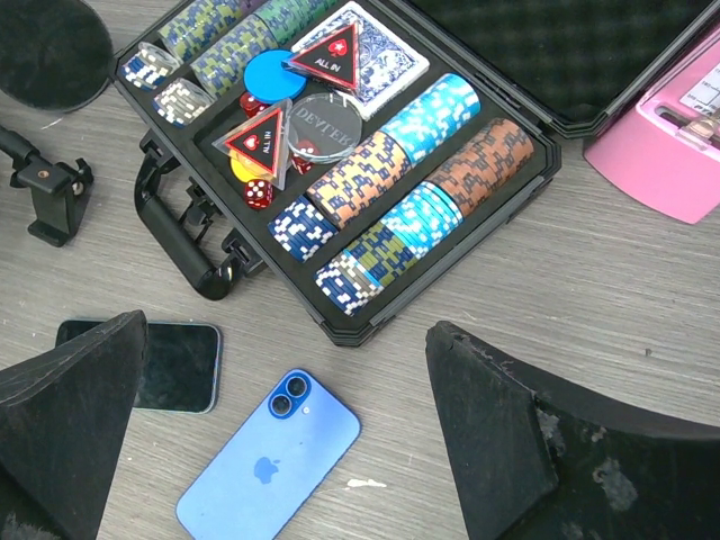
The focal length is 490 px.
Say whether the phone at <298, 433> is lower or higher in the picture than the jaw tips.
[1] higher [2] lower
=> 2
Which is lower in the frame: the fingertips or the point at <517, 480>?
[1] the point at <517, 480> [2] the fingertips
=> 1
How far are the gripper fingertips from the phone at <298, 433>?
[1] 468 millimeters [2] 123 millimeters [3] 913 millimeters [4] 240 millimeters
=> 4
